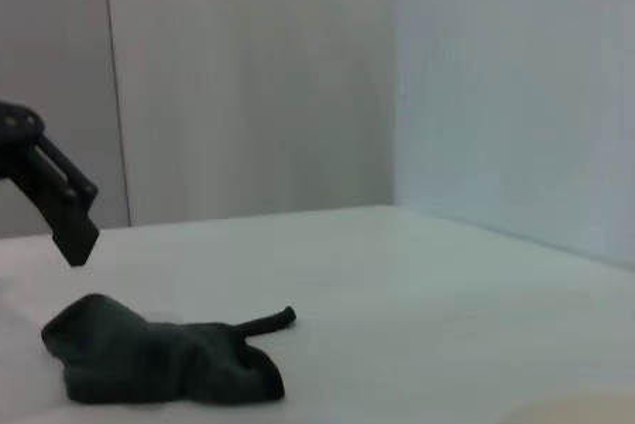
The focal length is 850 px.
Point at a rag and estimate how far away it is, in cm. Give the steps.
Position in the image: (157, 358)
Edge pixels: (47, 348), (261, 350)
Apparent size = sqrt((261 - 47)^2 + (350 - 348)^2) = 214 px
Physical size: about 10.8 cm
Distance from the camera = focal length * physical size / apparent size = 850 * 10.8 / 214 = 42.9 cm
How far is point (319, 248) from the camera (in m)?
0.71
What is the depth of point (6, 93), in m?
1.59
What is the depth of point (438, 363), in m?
0.46
